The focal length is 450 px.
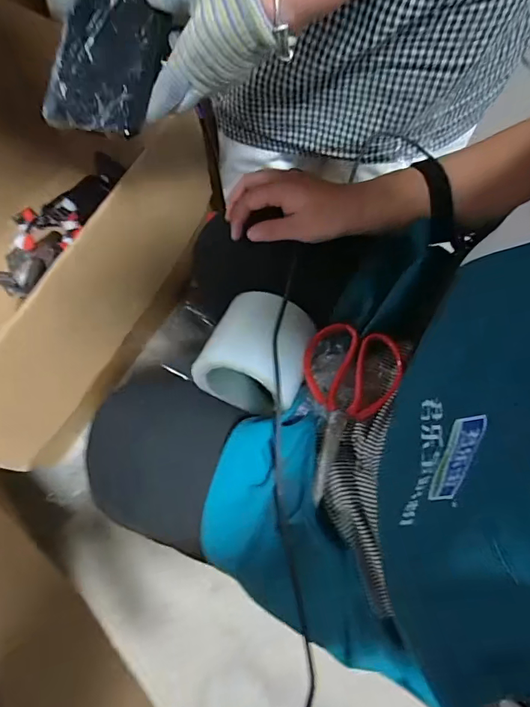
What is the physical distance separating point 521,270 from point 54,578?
1.880 ft

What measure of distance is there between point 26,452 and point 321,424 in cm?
45.2

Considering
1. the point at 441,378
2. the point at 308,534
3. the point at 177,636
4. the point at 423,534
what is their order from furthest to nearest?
the point at 177,636
the point at 308,534
the point at 441,378
the point at 423,534

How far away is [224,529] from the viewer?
409mm

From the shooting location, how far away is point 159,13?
14.20 inches

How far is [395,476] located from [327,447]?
0.303 ft

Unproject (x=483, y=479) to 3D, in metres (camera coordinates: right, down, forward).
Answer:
(0.119, 0.069, 0.244)

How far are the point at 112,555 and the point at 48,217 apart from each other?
2.397ft

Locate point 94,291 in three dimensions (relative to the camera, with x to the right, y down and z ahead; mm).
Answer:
(-247, -90, 648)

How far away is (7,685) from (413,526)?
33.9cm

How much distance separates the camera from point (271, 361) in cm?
42.1

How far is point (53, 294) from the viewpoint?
0.576 metres

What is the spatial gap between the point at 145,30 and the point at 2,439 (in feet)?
1.665

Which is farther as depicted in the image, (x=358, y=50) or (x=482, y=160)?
(x=358, y=50)

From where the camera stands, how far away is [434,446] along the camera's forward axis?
12.31 inches

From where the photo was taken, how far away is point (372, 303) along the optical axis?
447 millimetres

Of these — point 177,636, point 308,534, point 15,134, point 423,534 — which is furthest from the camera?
point 15,134

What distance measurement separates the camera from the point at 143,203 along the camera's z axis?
0.658 metres

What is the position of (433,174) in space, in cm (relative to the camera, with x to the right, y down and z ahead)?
(16.1, -17.0, 42.6)

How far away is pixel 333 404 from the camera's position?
42.5 centimetres

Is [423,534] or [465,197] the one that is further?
[465,197]

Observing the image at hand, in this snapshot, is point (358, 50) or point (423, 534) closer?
point (423, 534)

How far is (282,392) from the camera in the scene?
430 millimetres
